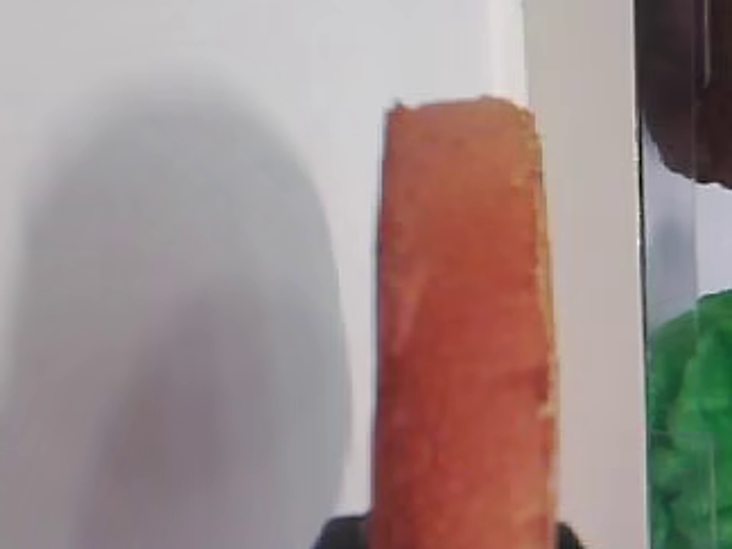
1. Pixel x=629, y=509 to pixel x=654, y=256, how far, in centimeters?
6.0 cm
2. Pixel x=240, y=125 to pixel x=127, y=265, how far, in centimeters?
3.3 cm
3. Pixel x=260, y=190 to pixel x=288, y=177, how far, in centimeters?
0.7 cm
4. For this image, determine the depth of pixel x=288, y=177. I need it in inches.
7.9 in
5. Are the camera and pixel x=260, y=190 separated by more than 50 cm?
nope
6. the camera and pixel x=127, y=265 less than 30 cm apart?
yep
